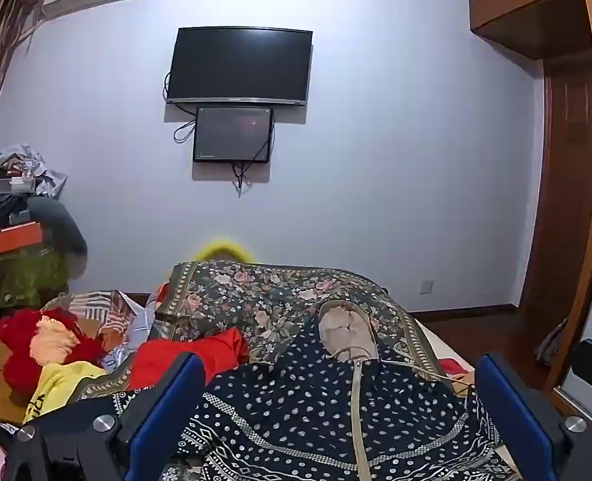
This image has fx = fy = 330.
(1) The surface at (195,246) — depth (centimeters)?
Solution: 172.5
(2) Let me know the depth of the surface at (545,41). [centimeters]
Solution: 135.7
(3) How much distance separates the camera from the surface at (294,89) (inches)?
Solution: 61.3
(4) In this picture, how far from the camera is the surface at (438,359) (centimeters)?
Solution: 73.0
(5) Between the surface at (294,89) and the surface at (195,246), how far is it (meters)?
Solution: 0.980
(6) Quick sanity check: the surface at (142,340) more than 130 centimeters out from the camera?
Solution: Nope
